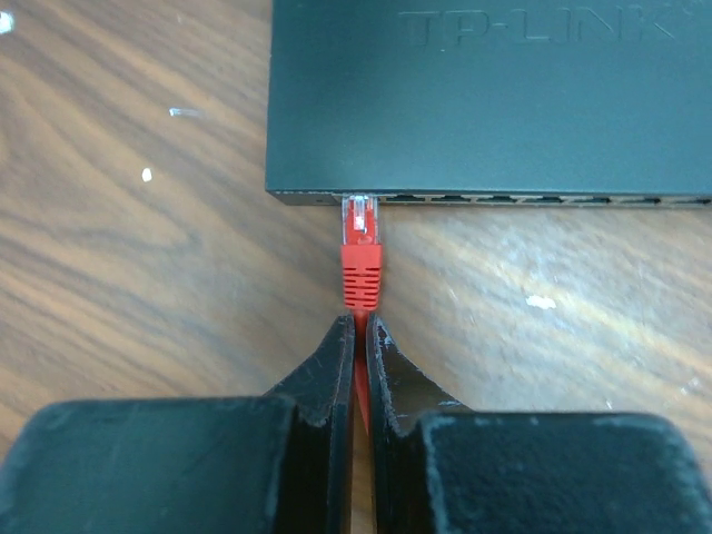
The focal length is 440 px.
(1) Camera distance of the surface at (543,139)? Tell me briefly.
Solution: Roughly 13.1 cm from the viewpoint.
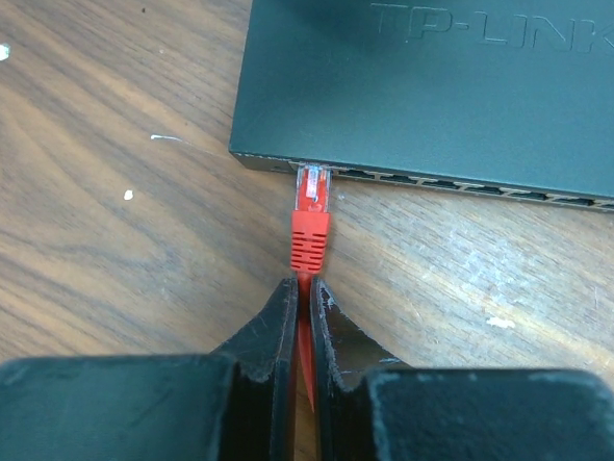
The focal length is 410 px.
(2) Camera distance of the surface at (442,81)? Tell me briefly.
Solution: Roughly 12.9 cm from the viewpoint.
